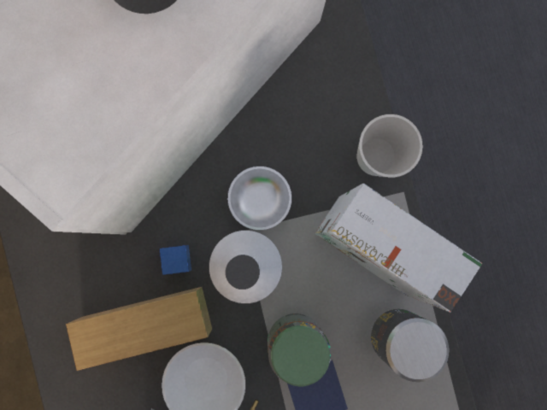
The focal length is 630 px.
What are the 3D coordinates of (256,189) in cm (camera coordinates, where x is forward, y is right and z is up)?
(85.0, -2.2, 2.1)

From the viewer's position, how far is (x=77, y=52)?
0.558 m

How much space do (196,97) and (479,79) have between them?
107.7 cm

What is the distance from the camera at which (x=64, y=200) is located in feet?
1.806

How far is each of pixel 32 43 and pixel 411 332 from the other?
50.5 cm

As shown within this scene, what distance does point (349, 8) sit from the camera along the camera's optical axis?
871 mm

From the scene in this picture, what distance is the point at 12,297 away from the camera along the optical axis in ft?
3.618

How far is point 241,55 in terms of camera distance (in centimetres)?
63.8

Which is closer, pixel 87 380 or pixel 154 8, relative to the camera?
pixel 154 8

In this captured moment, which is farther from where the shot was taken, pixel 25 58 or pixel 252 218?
pixel 252 218

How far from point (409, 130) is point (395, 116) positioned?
0.028 metres

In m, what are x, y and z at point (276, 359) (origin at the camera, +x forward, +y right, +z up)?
(0.728, 0.003, -0.177)

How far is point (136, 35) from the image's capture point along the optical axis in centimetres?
56.0

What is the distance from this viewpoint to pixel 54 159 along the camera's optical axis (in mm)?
552

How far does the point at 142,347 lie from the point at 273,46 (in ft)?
1.285

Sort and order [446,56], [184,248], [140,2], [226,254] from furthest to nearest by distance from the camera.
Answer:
1. [446,56]
2. [184,248]
3. [226,254]
4. [140,2]

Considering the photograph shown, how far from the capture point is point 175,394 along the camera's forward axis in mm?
821
